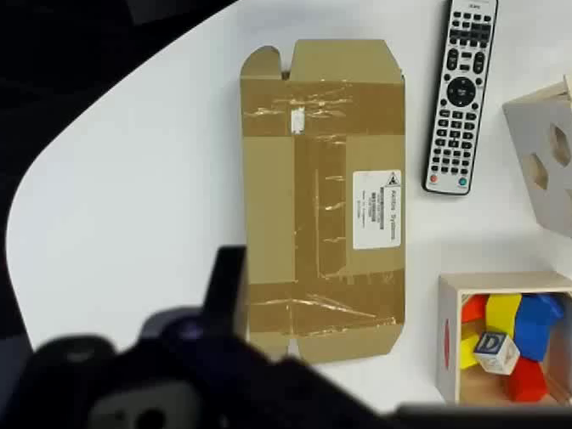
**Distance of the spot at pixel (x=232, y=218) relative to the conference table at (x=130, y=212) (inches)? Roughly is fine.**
Looks like 4in.

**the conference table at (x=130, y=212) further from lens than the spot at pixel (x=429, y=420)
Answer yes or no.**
Yes.

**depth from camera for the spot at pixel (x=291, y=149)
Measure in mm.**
580mm or so.

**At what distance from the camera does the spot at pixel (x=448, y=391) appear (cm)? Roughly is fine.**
Its depth is about 66cm.

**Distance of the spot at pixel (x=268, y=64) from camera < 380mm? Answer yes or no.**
No.

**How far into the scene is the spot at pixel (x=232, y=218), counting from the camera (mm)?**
Roughly 659mm from the viewpoint.

